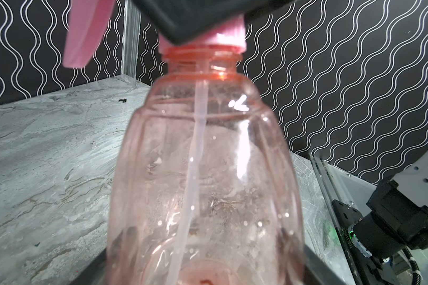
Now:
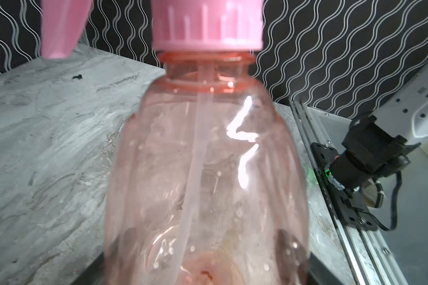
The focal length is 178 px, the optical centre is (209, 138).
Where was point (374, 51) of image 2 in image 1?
[397, 120]
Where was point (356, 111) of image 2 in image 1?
[381, 178]
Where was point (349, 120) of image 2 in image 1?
[373, 185]
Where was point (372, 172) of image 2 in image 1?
[405, 242]
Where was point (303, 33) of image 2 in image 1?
[326, 94]
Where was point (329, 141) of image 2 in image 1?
[352, 202]
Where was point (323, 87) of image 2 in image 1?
[344, 147]
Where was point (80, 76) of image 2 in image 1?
[125, 100]
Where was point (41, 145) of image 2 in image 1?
[83, 148]
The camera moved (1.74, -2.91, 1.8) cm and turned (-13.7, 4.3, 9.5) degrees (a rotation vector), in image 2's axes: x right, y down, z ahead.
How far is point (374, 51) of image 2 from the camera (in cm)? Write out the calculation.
Same point in image 1: (397, 120)
Lens distortion: small, but non-square pixels can throw off triangulation
Estimated depth ≈ 48.2 cm
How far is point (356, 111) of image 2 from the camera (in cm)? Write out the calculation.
Same point in image 1: (381, 178)
Lens distortion: small
With the camera's turn undone = (381, 178) rotated by (13.7, -4.3, -9.5) degrees = (357, 108)
Shift in y = 108 − 111 = -3 px, too small to triangulate
Estimated depth ≈ 60.2 cm
